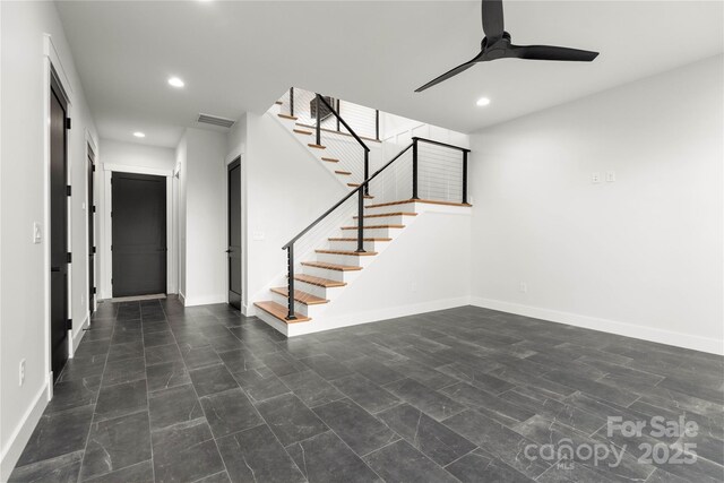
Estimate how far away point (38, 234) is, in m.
2.025
